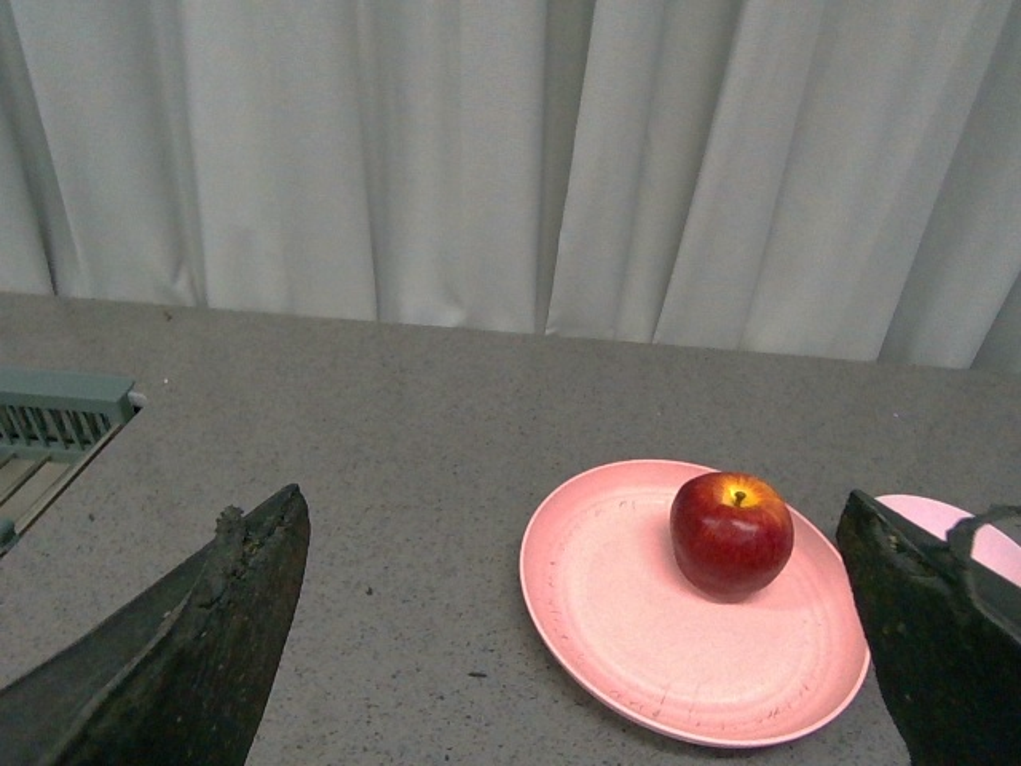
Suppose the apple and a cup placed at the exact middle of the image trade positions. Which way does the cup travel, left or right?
right
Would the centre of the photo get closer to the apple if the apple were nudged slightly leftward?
yes
